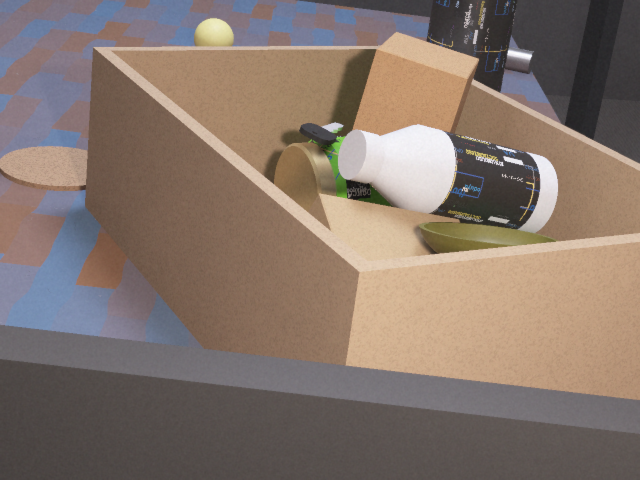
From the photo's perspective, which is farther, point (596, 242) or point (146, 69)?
point (146, 69)

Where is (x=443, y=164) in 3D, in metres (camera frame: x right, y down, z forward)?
(0.073, -0.045, 0.715)

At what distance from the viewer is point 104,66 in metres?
0.824

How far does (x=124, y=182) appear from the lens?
80.7cm

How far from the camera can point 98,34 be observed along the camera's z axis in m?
1.361

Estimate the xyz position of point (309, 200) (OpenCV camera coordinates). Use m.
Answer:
(-0.007, -0.027, 0.829)

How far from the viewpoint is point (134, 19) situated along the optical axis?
4.753ft

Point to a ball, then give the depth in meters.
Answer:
(213, 34), 1.296 meters

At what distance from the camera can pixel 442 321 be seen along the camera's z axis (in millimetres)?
577

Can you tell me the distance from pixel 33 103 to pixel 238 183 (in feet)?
1.674

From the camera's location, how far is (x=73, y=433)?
1.132 feet

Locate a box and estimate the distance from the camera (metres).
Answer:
(414, 87), 0.780 metres

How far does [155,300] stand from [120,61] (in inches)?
6.77

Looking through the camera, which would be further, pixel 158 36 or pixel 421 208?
pixel 158 36

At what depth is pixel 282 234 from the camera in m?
0.605

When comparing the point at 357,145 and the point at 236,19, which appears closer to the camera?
the point at 357,145

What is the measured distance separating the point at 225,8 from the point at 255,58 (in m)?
0.697

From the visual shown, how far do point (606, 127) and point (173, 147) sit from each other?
358.6cm

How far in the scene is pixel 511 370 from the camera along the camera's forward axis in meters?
0.613
